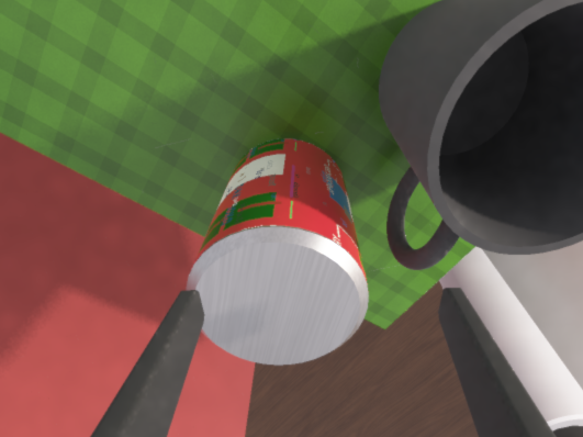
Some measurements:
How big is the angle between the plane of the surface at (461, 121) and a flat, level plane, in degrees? 0
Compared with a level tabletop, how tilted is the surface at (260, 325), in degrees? 0
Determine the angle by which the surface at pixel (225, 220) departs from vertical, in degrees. 0
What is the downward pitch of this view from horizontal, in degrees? 61
